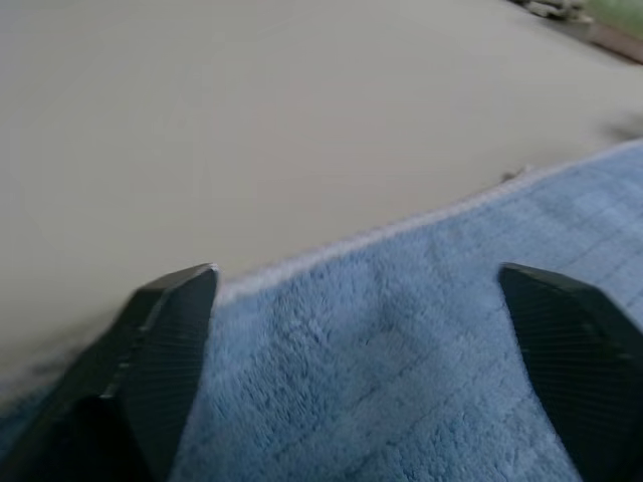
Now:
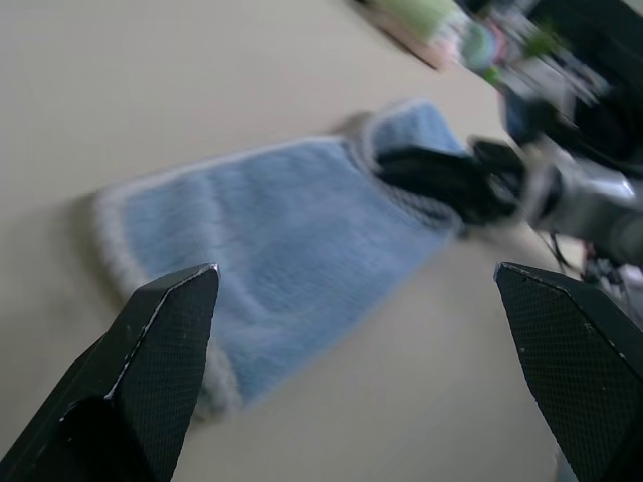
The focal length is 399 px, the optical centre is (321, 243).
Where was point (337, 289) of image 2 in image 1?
out of view
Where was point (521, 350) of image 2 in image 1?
on the gripper
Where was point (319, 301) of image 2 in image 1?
out of view
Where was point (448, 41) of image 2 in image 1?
out of view
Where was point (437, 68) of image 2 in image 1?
out of view
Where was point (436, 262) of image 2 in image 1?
out of view
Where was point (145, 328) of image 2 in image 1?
on the gripper
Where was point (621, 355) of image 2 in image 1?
on the gripper
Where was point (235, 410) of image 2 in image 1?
out of view
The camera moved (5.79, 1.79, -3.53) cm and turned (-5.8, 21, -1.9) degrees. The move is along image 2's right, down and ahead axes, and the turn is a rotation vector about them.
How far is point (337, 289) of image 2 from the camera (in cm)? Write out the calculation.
In image 1: out of view, so can't triangulate
Depth ~ 19.7 cm
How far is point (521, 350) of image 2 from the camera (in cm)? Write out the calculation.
In image 1: it moves with the camera, so can't triangulate
Depth ~ 9.0 cm
